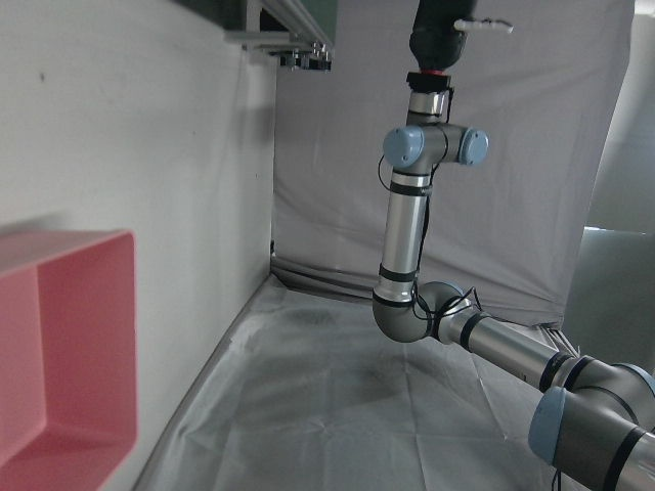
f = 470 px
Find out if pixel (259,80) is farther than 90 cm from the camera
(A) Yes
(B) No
(A)
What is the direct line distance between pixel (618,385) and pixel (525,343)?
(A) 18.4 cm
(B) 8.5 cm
(A)
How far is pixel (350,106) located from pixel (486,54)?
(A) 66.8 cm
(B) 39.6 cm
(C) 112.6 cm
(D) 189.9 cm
(B)
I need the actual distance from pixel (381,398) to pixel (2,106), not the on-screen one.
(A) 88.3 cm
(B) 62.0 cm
(A)
